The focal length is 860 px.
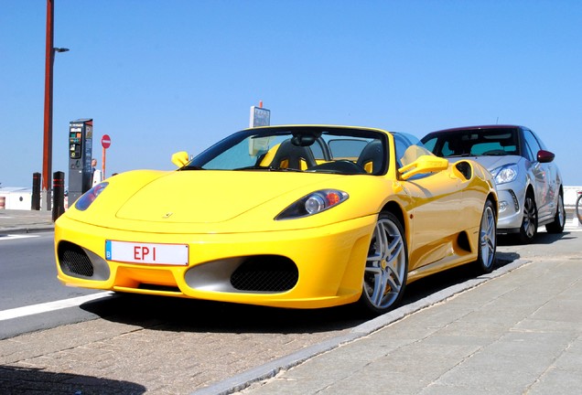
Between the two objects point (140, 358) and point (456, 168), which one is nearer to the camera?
point (140, 358)

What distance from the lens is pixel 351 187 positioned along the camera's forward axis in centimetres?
523

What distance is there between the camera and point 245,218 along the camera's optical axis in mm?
4891

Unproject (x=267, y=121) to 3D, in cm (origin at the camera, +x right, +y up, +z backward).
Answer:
(-54, 177, -1983)

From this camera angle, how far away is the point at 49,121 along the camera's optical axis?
2491cm

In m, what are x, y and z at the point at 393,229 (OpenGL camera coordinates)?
(0.67, -0.21, -5.65)

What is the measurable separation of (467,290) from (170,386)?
326 centimetres

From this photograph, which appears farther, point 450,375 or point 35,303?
point 35,303

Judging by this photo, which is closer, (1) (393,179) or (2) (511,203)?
(1) (393,179)

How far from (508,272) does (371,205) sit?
2.70 meters

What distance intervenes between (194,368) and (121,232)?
4.24ft

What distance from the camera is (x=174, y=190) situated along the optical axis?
549 centimetres

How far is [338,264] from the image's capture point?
4887 millimetres

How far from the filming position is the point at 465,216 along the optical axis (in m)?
7.12

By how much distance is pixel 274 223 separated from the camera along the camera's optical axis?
484cm

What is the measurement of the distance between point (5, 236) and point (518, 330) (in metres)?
10.3

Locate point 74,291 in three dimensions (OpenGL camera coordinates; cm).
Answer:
(-168, -73, -665)

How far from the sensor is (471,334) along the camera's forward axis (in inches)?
177

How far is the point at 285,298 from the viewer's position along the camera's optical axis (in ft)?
15.8

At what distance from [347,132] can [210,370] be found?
292 centimetres

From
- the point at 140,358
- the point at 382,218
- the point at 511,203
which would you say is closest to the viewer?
the point at 140,358

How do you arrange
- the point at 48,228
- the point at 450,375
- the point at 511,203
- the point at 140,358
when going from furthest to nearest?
the point at 48,228, the point at 511,203, the point at 140,358, the point at 450,375

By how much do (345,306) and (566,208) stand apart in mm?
25867
